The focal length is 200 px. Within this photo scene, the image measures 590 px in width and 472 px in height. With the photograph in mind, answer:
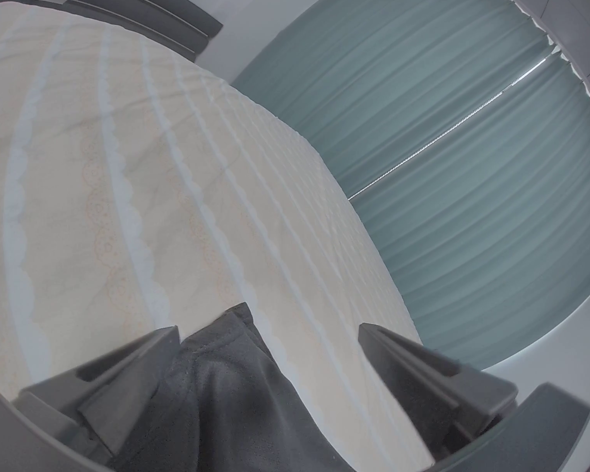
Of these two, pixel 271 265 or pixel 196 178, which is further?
pixel 271 265

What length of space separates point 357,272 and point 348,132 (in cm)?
120.1

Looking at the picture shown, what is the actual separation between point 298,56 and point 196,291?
2.016 metres

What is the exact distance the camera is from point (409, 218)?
126.0cm

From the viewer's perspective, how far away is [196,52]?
118.6 centimetres

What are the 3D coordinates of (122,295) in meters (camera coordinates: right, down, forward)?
(-0.099, 0.036, 0.088)

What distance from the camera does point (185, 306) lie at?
0.392 ft

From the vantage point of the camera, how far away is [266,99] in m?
1.564

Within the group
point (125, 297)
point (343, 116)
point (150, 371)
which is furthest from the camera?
point (343, 116)

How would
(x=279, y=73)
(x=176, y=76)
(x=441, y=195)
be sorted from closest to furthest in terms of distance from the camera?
1. (x=176, y=76)
2. (x=441, y=195)
3. (x=279, y=73)

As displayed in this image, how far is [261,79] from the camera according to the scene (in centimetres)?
154.6

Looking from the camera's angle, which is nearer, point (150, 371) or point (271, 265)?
point (150, 371)

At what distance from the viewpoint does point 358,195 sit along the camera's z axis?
137.1 cm

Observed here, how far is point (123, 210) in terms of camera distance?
0.109 m

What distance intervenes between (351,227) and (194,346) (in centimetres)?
70.0

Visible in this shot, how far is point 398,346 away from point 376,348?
0.041 feet

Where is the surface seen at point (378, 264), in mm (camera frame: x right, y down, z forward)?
(367, 122, 854)

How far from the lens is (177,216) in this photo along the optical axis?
0.488 ft

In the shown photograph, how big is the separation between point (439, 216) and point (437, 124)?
0.596 m

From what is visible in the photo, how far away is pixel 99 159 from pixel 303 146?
34.06 inches

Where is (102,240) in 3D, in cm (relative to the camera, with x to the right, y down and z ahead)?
(-11.7, 0.4, 9.0)

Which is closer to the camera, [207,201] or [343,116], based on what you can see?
[207,201]

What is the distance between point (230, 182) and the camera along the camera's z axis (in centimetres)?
23.9
